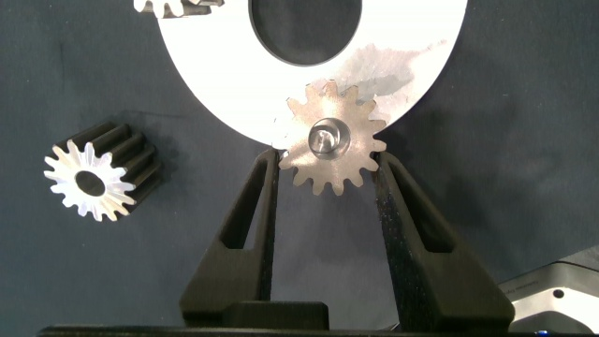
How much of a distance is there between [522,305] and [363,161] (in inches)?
10.25

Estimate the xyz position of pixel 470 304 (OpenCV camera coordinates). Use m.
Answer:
(0.037, 0.029, 0.065)

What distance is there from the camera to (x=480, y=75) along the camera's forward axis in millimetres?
145

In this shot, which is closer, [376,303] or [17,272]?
[376,303]

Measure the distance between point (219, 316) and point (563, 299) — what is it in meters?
0.313

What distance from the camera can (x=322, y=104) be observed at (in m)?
0.108

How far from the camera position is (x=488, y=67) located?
14.4 cm

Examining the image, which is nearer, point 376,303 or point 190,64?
point 190,64

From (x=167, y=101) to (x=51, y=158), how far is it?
6.5 cm

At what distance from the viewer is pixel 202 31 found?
14.1 centimetres

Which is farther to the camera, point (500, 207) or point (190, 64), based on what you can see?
point (500, 207)

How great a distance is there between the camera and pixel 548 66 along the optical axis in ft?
0.465

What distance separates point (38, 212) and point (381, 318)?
0.260 meters

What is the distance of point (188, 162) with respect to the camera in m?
0.182

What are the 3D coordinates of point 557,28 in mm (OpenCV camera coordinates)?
(115, -62, 135)

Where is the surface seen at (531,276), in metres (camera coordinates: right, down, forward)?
(0.202, 0.095, 0.263)

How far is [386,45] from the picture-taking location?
138 millimetres

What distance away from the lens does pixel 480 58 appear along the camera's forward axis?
0.142 meters

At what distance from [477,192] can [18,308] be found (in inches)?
14.85

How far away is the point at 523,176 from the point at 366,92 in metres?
0.103

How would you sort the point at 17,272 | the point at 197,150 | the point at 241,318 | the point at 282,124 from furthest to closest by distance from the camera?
the point at 17,272
the point at 197,150
the point at 282,124
the point at 241,318

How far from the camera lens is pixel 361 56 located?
141 mm

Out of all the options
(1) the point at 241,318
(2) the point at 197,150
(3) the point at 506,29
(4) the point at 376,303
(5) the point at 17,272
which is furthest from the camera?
(5) the point at 17,272
